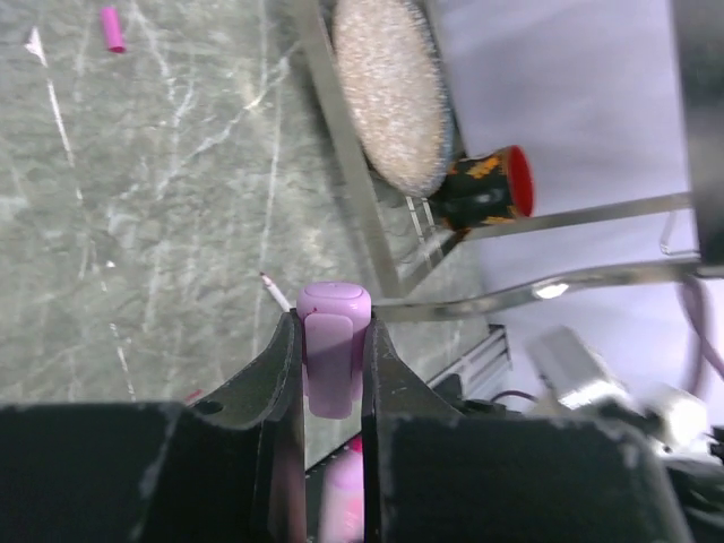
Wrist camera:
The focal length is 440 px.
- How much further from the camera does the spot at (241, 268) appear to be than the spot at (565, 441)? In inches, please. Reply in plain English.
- Roughly 15.6 inches.
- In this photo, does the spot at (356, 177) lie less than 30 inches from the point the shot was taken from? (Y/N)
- Y.
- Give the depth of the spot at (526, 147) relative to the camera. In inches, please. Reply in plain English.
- Around 29.0 inches.
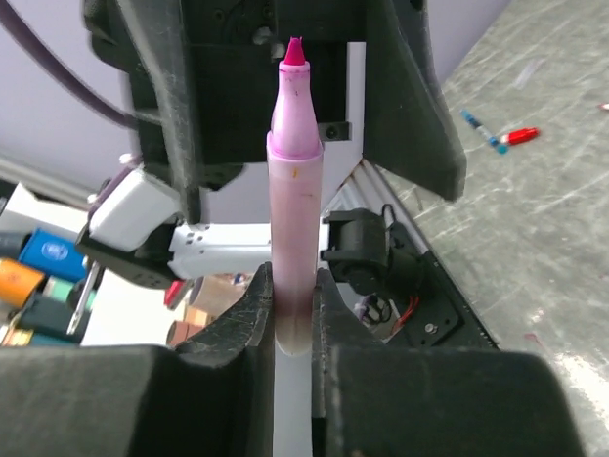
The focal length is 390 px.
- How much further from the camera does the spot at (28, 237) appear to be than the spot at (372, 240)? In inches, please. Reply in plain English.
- Roughly 83.6 inches.
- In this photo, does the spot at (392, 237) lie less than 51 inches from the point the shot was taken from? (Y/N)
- Y.
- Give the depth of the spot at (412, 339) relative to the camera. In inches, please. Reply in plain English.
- Around 18.8 inches.
